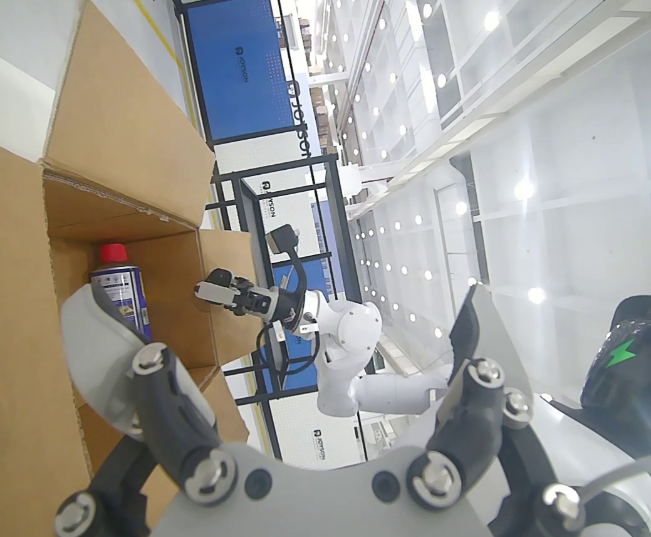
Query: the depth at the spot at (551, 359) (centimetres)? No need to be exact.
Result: 425 centimetres
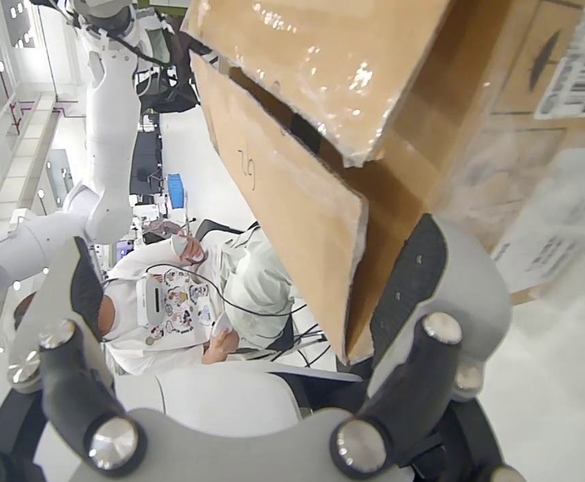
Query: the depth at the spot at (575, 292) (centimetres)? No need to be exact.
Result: 23 centimetres
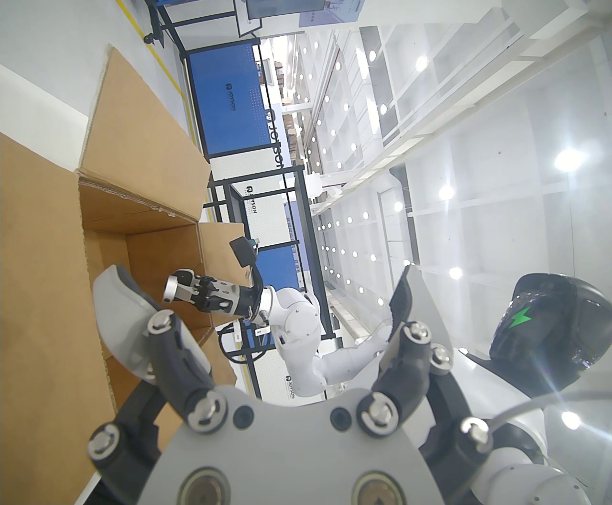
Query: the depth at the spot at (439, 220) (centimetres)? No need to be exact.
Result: 442 centimetres
